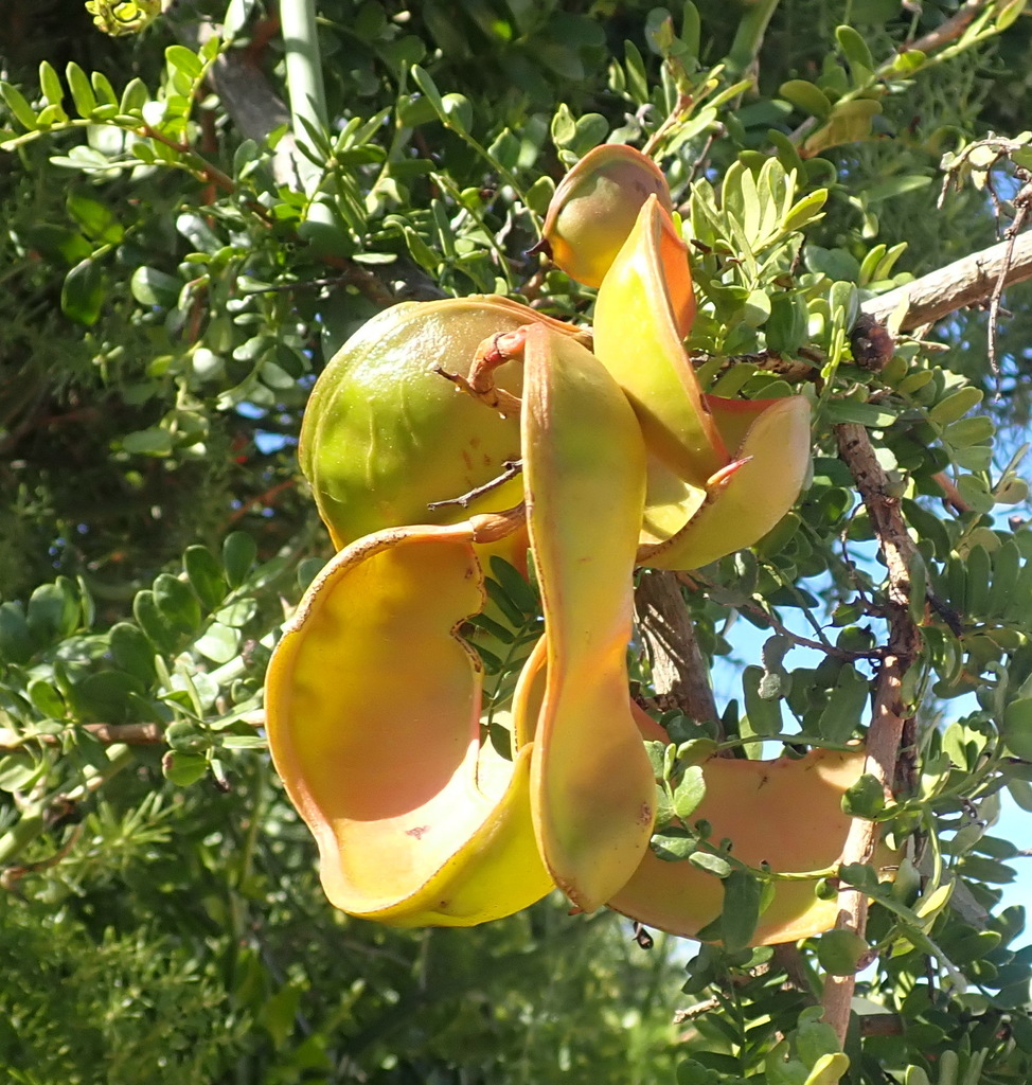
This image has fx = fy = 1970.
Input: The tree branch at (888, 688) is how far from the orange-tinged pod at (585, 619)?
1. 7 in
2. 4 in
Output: 2
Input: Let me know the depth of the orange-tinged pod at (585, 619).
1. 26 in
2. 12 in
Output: 2
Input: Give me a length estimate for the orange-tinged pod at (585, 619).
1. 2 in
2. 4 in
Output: 2
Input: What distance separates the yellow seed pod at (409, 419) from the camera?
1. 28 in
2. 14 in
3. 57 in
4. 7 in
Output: 2
